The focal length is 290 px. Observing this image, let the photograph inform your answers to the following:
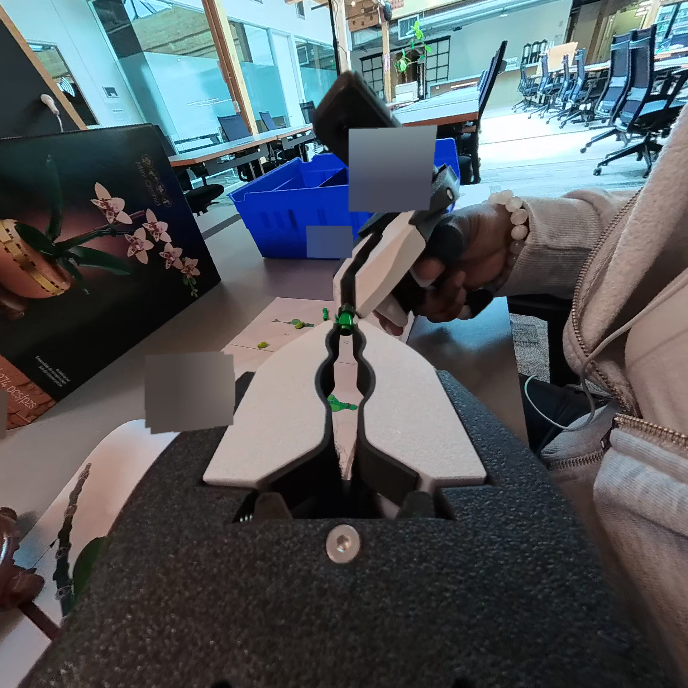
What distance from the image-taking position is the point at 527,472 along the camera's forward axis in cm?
6.4

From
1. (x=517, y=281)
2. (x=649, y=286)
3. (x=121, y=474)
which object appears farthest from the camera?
(x=517, y=281)

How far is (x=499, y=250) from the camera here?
0.741ft

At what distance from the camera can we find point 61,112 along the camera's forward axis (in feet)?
1.121

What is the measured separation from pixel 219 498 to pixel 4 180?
0.319 meters

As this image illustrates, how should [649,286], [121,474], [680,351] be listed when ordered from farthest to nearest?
[121,474] → [649,286] → [680,351]

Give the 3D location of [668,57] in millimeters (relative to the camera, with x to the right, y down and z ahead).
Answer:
(3680, -3253, 3274)

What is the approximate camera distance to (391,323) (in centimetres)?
19.8

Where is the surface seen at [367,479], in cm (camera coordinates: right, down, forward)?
(0.6, 3.5, 7.5)

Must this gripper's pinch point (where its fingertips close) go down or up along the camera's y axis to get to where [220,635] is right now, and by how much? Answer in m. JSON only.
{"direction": "down", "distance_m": 0.050}

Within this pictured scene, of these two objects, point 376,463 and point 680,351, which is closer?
point 376,463

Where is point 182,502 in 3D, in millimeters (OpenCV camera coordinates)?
(-34, 33, 60)

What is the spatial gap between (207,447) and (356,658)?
5.1cm

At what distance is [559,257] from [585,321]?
0.077 meters

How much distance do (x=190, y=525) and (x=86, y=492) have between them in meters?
0.189

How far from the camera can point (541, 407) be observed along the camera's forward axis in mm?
300

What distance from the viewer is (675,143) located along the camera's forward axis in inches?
5.68

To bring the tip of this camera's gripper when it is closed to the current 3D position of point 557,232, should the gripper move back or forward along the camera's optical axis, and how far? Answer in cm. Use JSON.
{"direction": "forward", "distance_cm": 8.0}

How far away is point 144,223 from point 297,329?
20.7 cm

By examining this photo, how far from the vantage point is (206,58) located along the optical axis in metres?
4.192

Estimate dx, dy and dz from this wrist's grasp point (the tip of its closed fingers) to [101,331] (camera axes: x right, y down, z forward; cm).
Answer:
(-24.4, -0.4, 14.6)

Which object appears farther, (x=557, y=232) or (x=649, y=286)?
(x=557, y=232)

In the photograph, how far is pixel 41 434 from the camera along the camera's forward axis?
237mm

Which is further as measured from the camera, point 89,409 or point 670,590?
point 89,409

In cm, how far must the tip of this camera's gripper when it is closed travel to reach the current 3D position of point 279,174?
46.9

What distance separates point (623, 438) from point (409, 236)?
123mm

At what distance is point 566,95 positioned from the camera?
4.442 m
